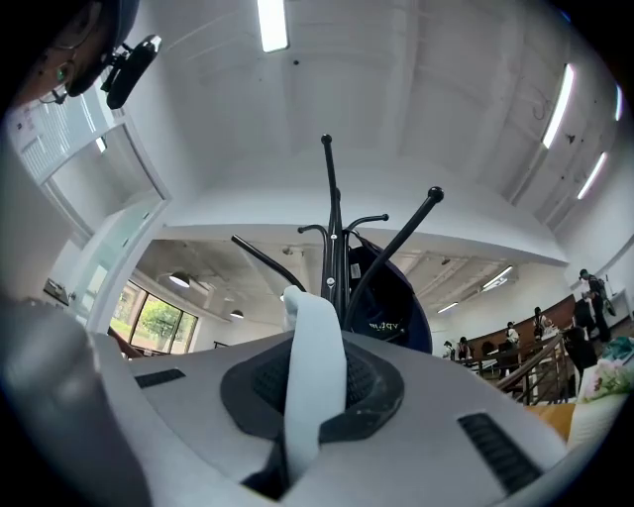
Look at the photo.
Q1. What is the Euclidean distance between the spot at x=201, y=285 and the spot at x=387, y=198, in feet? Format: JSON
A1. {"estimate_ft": 14}

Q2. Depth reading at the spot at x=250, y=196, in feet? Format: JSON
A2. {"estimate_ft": 5}

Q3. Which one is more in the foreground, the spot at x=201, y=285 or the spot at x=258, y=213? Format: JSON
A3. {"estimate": "spot at x=258, y=213"}

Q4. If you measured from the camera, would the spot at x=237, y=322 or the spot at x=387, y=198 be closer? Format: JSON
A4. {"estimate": "spot at x=387, y=198"}

